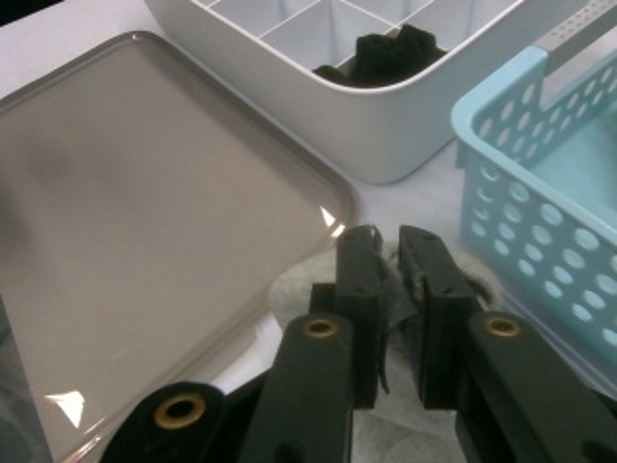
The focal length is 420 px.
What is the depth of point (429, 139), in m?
0.242
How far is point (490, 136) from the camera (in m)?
0.192
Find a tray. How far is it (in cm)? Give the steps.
Pixel: (130, 222)
Edge pixels: (4, 303), (293, 141)
Size in the image = √((293 − 4)² + (303 − 141)²) = 331 px
True size ≈ 20.2 cm
Depth = focal length × true size / size in the image = 420 × 20.2 / 331 = 25.6 cm
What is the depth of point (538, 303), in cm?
20.9
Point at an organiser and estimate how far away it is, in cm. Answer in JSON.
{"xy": [392, 136], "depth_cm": 22.0}
